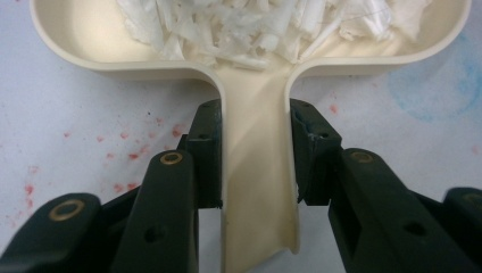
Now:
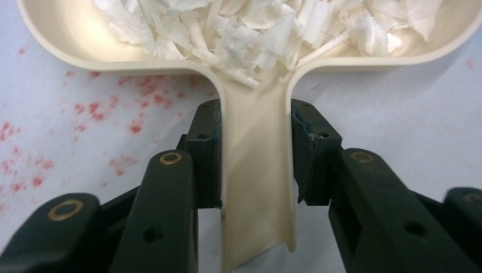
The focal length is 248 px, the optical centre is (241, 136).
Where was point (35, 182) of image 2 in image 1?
hidden
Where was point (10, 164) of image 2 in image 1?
hidden
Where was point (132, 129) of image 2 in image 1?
hidden
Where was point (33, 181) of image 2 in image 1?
hidden
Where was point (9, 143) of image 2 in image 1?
hidden
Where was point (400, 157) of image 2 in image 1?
hidden
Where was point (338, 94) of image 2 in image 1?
hidden
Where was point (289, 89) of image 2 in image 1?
moved
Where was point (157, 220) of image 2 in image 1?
on the gripper
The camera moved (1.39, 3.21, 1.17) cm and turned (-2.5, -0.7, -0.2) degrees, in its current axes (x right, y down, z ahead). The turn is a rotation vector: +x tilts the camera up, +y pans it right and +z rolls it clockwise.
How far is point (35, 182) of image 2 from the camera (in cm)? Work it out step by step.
In image 1: hidden, so can't triangulate
Depth ≈ 11.3 cm
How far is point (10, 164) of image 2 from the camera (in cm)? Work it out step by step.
In image 1: hidden, so can't triangulate
Depth ≈ 11.3 cm
